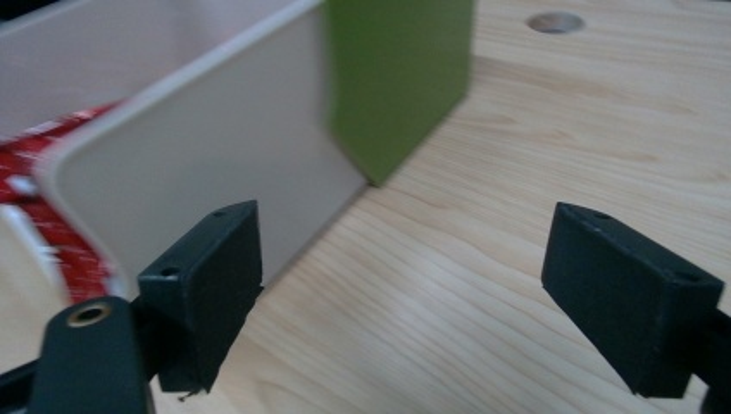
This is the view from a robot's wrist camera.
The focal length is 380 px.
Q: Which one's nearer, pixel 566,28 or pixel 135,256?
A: Pixel 135,256 is nearer.
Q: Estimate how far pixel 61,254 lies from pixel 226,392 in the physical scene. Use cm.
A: Estimated: 8.4cm.
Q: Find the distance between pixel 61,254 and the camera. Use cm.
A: I'd say 12.7cm.
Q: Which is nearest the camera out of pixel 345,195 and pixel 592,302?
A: The closer one is pixel 592,302.
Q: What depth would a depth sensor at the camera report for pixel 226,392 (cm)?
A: About 16.0cm from the camera.
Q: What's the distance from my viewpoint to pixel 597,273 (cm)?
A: About 7.9cm from the camera.
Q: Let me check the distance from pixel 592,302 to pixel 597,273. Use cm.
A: Close to 0.7cm.
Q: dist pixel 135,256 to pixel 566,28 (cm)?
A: About 39.7cm apart.
